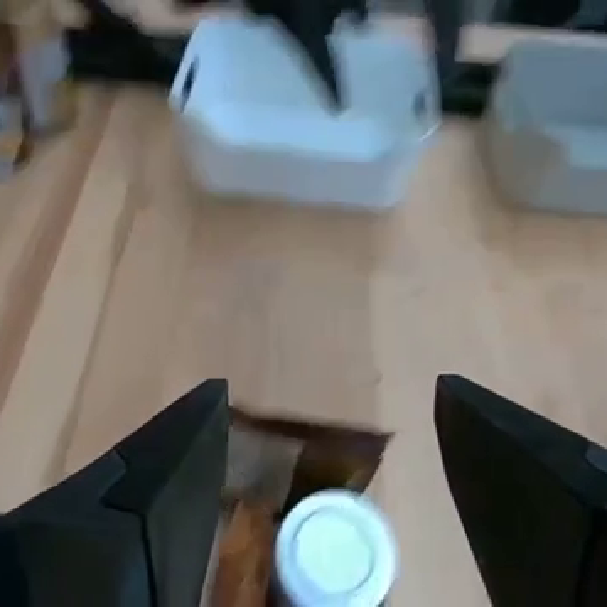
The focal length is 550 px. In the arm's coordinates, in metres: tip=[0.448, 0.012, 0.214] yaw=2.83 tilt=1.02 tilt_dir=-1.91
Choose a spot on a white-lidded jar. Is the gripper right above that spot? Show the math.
White-lidded jar: pixel (334, 548)
Going straight down, the gripper lands at: (289, 548)
Gap right in the picture ≈ 0.018 m
Gap up in the picture ≈ 0.000 m
Picture right, in the arm's axes = (cos(yaw), sin(yaw)) = (cos(2.83), sin(2.83)) = (-0.952, 0.307)
Picture up, in the arm's axes = (-sin(yaw), cos(yaw)) = (-0.307, -0.952)
Move = gap right × picture right + gap up × picture up = 0.018 × (-0.952, 0.307) + 0.000 × (-0.307, -0.952) = (-0.017, 0.006) m
New position = tip + move = (0.448, 0.012) + (-0.017, 0.006) = (0.431, 0.018) m
Distance to move = √((-0.017)² + 0.006²) = 0.018 m
Lined up (within 0.02 m)? 0.018 < 0.02, so yes
